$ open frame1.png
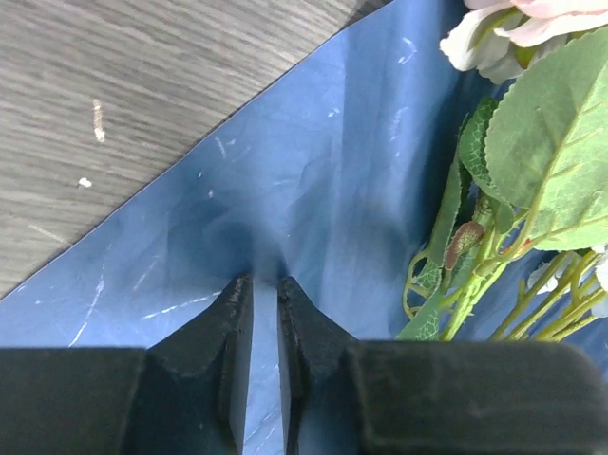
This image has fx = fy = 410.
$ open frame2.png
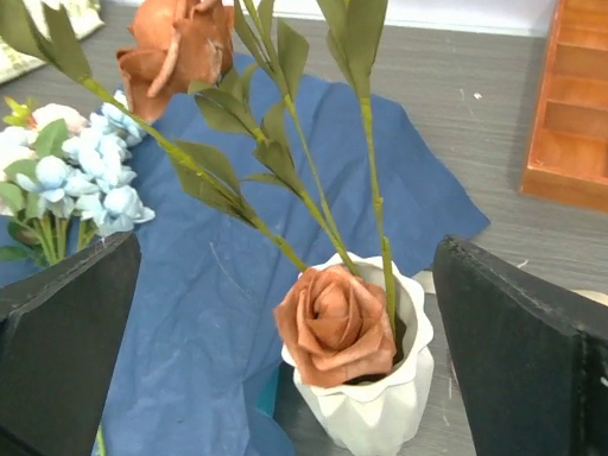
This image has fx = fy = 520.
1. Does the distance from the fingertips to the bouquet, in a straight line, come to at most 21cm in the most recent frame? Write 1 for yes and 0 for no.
0
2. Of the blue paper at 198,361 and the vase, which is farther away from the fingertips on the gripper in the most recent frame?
blue paper
